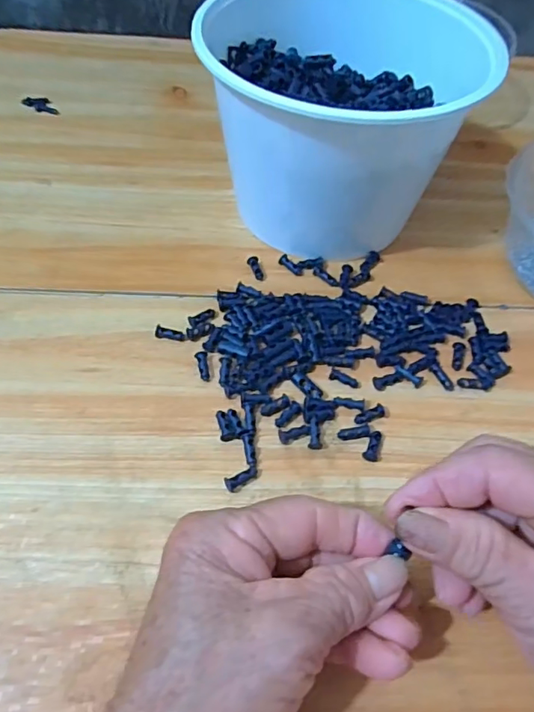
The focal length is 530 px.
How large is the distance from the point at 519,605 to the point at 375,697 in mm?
78

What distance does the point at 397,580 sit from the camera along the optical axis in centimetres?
19.5

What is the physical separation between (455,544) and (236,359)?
0.15m

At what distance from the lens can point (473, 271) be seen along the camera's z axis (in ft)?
1.14

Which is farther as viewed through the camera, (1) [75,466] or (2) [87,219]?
(2) [87,219]

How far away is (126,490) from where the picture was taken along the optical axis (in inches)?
9.98

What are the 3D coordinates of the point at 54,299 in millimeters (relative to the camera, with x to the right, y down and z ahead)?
(-127, -34, 314)

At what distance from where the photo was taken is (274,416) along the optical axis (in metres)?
0.28

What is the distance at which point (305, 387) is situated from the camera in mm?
287

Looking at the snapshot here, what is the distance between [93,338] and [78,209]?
0.357ft

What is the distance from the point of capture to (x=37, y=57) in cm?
46.2

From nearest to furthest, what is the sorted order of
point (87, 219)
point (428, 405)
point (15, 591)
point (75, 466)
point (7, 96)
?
point (15, 591)
point (75, 466)
point (428, 405)
point (87, 219)
point (7, 96)

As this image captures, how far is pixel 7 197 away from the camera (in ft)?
1.18

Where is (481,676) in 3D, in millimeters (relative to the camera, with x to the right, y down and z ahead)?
(89, 133, 218)

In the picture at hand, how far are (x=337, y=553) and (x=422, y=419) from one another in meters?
0.10

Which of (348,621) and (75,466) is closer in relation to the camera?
(348,621)

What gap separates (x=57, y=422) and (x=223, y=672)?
161 millimetres

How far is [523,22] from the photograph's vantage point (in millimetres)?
490

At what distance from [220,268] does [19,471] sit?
0.531 feet

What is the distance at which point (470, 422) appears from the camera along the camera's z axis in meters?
0.28

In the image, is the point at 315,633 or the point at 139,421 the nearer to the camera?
the point at 315,633

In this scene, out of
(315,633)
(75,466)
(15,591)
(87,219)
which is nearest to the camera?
(315,633)

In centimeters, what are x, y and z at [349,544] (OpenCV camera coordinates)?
(3.2, 7.3, 20.4)
